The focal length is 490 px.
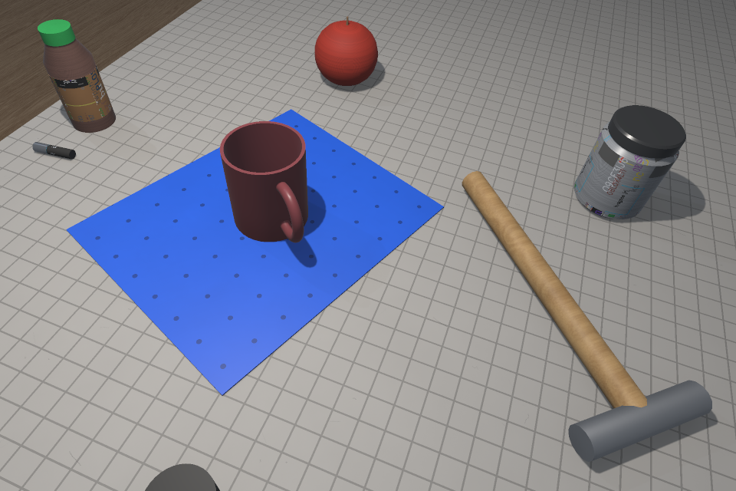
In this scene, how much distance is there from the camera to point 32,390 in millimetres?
372

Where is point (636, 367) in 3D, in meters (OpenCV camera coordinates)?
(0.227, 0.103, 0.417)

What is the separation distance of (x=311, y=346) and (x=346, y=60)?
0.37 m

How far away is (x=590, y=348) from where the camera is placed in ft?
1.31

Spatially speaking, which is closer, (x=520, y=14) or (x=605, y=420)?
(x=605, y=420)

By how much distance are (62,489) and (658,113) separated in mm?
595

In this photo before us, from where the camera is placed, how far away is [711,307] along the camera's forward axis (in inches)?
18.22

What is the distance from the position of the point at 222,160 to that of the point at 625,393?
373 millimetres

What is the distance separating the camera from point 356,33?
60.8 centimetres

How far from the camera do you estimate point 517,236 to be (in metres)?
0.47

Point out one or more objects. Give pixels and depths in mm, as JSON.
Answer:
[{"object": "bottle", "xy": [75, 77], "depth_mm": 517}, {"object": "battery", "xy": [54, 150], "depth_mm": 531}]

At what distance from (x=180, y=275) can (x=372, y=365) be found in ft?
0.63

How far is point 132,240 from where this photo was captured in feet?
1.54

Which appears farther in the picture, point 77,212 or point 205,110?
point 205,110

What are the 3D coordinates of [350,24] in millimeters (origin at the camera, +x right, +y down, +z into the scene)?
(-22, -276, 616)

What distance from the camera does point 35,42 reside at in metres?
1.89

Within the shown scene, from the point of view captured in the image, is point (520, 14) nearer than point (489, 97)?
No

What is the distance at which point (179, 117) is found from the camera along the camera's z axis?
595 millimetres
